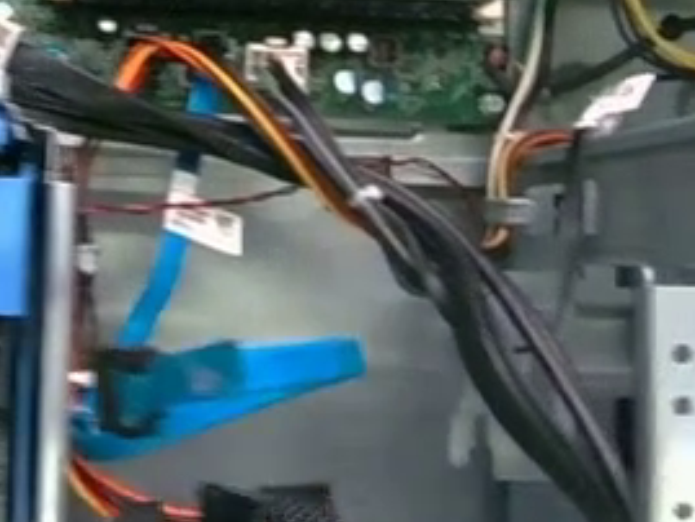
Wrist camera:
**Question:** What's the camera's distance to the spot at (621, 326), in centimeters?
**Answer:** ~38.1 cm

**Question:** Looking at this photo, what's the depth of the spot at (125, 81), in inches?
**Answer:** ~11.5 in

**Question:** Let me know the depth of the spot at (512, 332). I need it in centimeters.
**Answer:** ~27.5 cm

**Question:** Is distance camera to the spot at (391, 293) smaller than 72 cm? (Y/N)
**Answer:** Y

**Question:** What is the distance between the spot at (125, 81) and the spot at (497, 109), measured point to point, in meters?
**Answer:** ~0.132 m

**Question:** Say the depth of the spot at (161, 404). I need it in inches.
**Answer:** ~9.7 in

